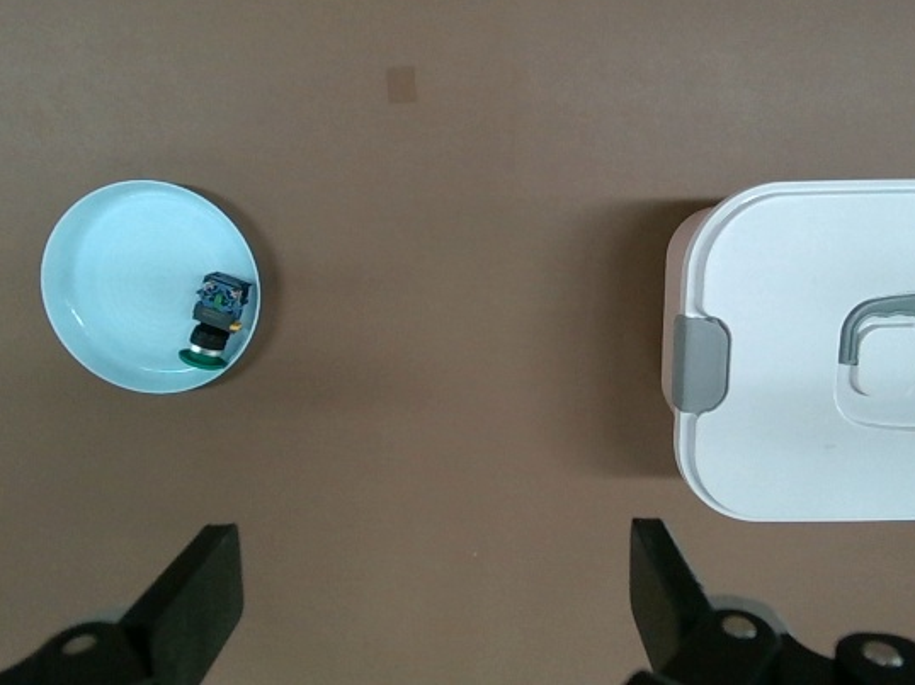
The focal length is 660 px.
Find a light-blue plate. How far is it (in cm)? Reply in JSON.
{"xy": [130, 252], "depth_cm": 57.2}
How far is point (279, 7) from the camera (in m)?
0.540
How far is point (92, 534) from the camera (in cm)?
61.9
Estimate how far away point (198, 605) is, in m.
0.127
